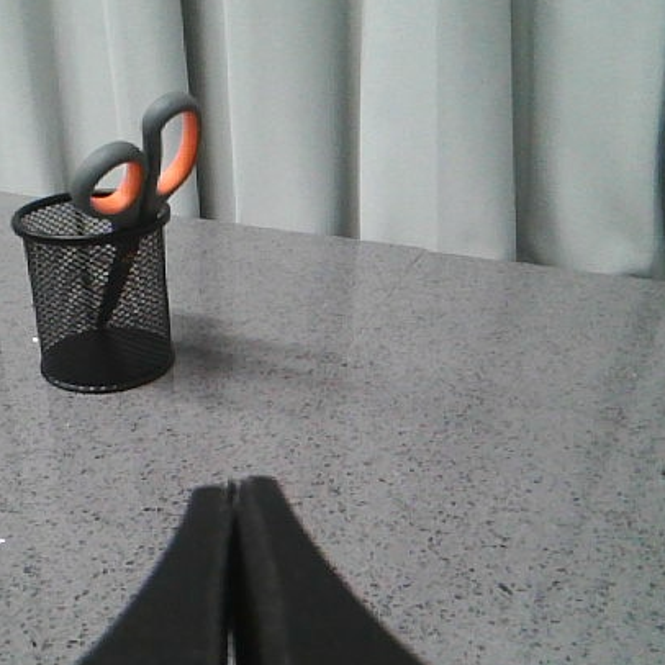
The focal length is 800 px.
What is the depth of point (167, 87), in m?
0.700
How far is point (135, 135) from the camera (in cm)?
72.6
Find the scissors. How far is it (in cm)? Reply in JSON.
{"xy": [136, 202], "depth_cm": 40.4}
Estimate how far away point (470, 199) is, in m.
0.622
